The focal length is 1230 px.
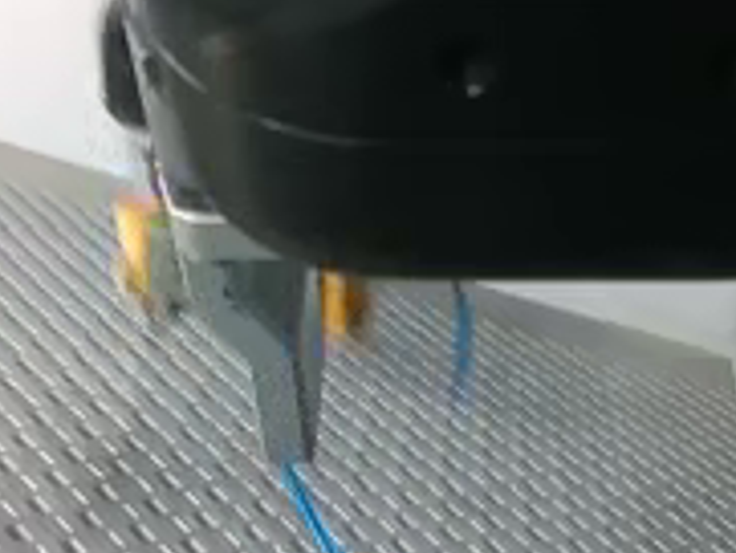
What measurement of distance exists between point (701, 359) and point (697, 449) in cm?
13.7

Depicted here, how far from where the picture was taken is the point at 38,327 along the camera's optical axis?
606mm

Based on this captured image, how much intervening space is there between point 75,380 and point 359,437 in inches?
5.26

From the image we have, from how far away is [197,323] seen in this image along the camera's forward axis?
65.4cm

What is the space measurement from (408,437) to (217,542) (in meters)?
0.14

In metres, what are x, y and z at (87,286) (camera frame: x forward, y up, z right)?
(0.660, -0.006, -0.147)

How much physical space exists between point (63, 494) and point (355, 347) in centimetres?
22.7

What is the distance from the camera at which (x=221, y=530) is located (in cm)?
49.1

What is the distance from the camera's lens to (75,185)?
79.0 cm

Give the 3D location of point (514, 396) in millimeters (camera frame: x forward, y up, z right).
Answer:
(672, -66, 80)

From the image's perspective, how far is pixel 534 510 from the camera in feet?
1.85

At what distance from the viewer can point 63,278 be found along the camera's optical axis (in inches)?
26.08

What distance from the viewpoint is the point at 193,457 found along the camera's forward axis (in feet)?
1.75

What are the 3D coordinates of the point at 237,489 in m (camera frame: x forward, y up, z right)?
(0.520, -0.090, -0.055)

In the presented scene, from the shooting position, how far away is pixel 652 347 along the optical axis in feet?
2.60

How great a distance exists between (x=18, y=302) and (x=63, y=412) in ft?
0.34

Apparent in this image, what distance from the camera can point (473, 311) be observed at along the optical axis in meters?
0.77
